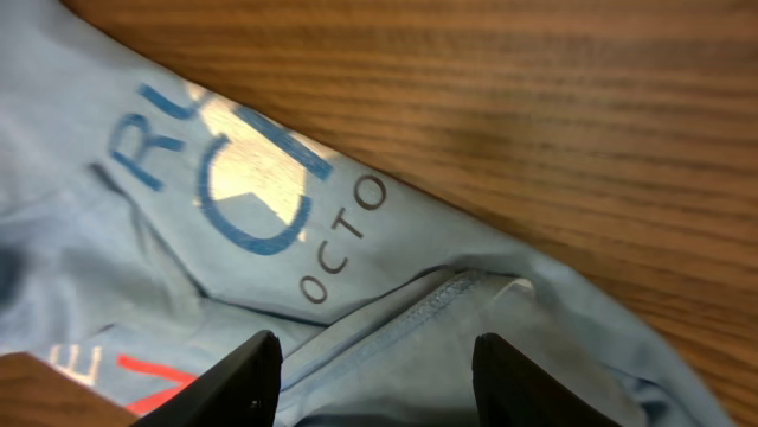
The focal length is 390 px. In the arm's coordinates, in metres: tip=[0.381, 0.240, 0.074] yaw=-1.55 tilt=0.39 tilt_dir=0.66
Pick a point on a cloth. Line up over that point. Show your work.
Cloth: pixel (198, 231)
Where the gripper would land: (413, 279)
Offset right in the picture ≈ -0.100 m
Offset up in the picture ≈ 0.015 m
Picture right, in the arm's axes = (cos(yaw), sin(yaw)) = (cos(-1.55), sin(-1.55)) = (0.021, -1.000)
Picture up, in the arm's axes = (-sin(yaw), cos(yaw)) = (1.000, 0.021)
Move = offset right × picture right + offset up × picture up = -0.100 × (0.021, -1.000) + 0.015 × (1.000, 0.021) = (0.013, 0.100) m
New position = tip + move = (0.381, 0.240) + (0.013, 0.100) = (0.394, 0.340) m
Length of the move = √(0.013² + 0.100²) = 0.101 m
Lined up to begin with (within 0.02 m)? 0.101 ≥ 0.02, so no
